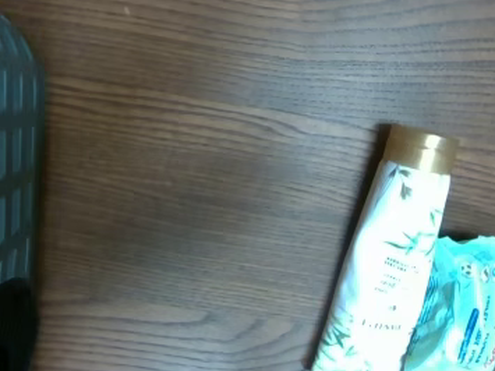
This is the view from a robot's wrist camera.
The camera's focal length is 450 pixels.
Where do I need to move, side to side and up and down, to be pointing at the packet @ column 458, row 339, in inches? Reply in plain English.
You'd go 5 inches to the right and 8 inches down.
Estimate the distance from the camera to the packet @ column 458, row 339. Measure in inches. Reply in plain English.
Looks like 13 inches.
